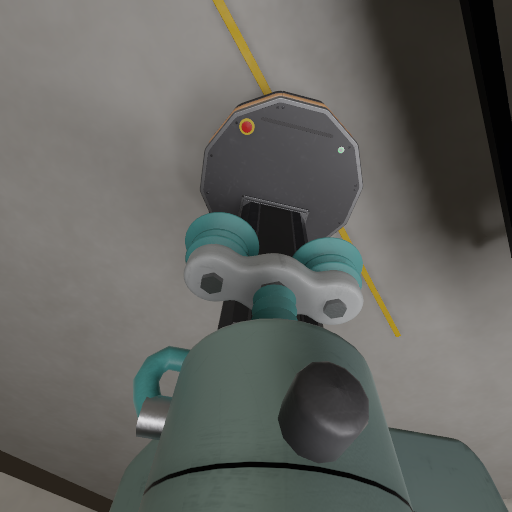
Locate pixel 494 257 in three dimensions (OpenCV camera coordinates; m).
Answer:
(1.156, 0.007, 1.436)

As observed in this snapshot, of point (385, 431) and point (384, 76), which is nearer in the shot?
point (385, 431)

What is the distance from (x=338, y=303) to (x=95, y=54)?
52.45 inches

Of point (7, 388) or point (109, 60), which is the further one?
point (7, 388)

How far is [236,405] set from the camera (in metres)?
0.052

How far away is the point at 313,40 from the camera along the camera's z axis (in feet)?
3.267

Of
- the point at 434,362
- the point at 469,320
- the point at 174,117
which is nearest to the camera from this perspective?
the point at 174,117

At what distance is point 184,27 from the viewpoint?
99.4cm

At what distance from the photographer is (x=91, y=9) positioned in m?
0.979

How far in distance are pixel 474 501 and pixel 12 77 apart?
1.627m

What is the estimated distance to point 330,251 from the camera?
0.413 ft

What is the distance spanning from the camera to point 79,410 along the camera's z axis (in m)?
2.475

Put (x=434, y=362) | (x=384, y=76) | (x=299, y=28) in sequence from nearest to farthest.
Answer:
(x=299, y=28) < (x=384, y=76) < (x=434, y=362)

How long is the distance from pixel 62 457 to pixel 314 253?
161.05 inches

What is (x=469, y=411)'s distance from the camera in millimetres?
2191

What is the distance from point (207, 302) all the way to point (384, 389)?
1417 millimetres

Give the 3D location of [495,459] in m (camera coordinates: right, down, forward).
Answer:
(2.092, 1.777, 2.589)

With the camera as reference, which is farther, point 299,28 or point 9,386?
point 9,386

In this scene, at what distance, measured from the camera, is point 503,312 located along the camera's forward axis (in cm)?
163.1

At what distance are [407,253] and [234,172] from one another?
0.965 meters

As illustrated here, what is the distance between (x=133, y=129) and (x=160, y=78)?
0.742ft

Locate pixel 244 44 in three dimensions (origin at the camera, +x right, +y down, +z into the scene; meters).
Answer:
(-0.039, -0.714, 1.001)

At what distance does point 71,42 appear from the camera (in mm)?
1033
